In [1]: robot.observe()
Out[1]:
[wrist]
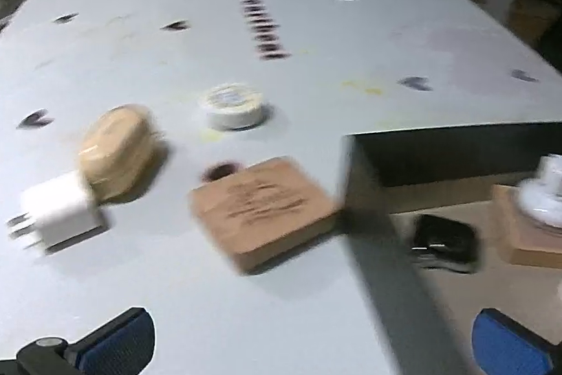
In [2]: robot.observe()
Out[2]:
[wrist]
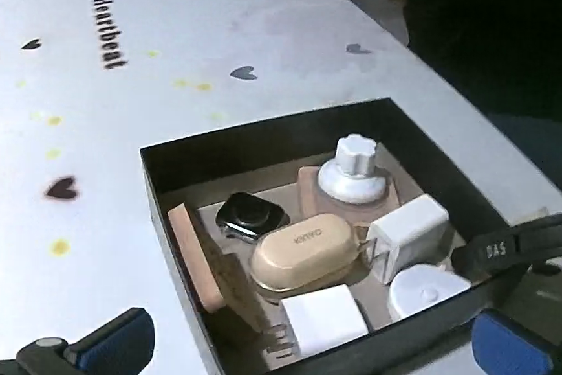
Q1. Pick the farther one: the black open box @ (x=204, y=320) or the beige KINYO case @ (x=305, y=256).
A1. beige KINYO case

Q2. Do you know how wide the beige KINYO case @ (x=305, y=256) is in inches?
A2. 1.7

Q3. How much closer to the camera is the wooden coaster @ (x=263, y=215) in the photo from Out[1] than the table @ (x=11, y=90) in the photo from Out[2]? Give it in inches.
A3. 6.0

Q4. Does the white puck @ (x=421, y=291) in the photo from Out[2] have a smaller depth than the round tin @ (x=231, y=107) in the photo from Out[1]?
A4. Yes

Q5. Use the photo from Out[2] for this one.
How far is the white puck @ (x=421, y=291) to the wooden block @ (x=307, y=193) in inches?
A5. 4.3

